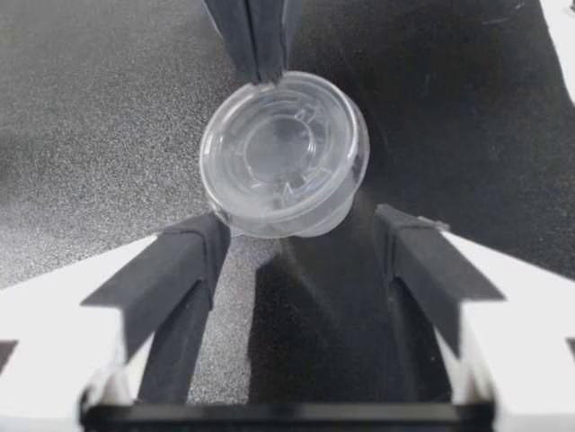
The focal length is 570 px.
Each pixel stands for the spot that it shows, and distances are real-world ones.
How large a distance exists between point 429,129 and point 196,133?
0.07 m

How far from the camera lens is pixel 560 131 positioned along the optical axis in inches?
5.64

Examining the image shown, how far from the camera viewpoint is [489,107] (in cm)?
15.1

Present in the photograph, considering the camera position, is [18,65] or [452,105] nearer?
[452,105]

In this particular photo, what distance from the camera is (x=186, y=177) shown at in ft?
0.56

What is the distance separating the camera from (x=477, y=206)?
14.2 cm

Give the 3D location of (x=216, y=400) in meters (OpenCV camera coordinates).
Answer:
(-0.017, 0.044, 0.144)

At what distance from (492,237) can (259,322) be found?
2.44 inches

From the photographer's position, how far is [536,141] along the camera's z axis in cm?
14.4

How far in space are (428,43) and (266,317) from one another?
0.297 feet

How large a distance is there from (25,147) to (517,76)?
158 millimetres

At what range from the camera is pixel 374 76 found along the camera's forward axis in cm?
16.7

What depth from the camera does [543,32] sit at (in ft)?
0.51

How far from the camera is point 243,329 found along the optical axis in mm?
149

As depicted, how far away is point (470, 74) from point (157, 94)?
97mm

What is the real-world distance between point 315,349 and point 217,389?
0.03 meters

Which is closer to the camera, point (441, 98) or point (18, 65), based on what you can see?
point (441, 98)

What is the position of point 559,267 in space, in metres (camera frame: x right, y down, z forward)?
(0.063, 0.010, 0.131)

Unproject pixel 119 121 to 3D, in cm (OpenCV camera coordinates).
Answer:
(-5.4, -3.4, 18.8)

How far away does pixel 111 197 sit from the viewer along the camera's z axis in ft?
0.58
